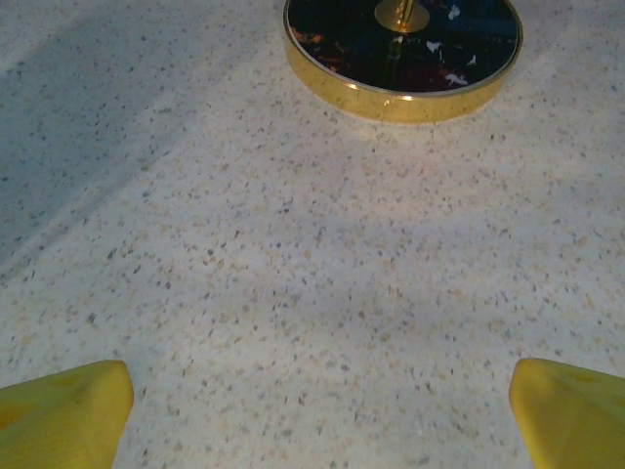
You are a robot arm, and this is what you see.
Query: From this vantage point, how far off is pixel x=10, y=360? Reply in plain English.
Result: From where the picture was taken, pixel x=10, y=360 is about 15.8 centimetres away.
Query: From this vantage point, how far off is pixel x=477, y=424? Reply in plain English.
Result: From where the picture was taken, pixel x=477, y=424 is about 15.0 centimetres away.
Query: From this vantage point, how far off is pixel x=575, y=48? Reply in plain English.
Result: From where the picture was taken, pixel x=575, y=48 is about 26.7 centimetres away.
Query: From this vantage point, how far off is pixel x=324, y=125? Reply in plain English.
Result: From where the picture was taken, pixel x=324, y=125 is about 22.5 centimetres away.
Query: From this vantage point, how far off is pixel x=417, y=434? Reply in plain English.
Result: From where the picture was taken, pixel x=417, y=434 is about 14.8 centimetres away.
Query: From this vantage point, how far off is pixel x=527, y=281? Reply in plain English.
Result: From where the picture was taken, pixel x=527, y=281 is about 18.0 centimetres away.
